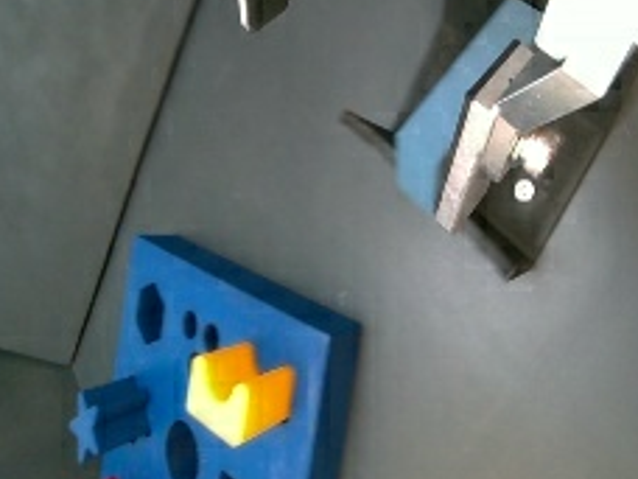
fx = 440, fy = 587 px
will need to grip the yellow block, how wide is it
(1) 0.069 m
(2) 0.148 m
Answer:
(1) 0.069 m
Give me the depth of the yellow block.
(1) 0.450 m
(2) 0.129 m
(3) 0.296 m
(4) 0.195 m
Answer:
(3) 0.296 m
